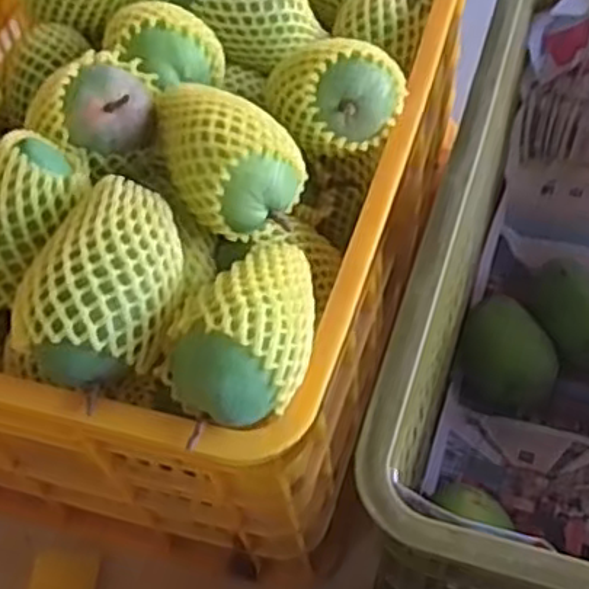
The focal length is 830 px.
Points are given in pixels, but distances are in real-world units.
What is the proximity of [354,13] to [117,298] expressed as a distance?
13.70 inches

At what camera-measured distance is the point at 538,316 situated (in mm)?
756

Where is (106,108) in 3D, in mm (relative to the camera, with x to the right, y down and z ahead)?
(-121, -120, 553)

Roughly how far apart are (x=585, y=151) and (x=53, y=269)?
0.646 m

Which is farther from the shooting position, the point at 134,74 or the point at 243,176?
the point at 134,74

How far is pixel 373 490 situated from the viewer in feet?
1.468

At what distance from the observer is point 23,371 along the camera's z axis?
0.546m

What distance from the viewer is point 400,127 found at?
597 mm

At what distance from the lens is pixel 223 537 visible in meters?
0.675

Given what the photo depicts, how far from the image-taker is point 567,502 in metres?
0.713

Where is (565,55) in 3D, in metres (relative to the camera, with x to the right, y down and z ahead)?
(0.272, -0.238, 0.838)

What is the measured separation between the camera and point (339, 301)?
51.4cm

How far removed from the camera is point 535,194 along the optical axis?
2.944 ft

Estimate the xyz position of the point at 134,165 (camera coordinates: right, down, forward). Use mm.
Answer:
(-108, -87, 577)

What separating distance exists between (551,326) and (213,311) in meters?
0.397

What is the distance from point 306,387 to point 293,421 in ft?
0.071

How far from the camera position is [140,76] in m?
0.588

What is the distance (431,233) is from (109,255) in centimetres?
20.4

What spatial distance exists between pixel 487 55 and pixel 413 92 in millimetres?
70
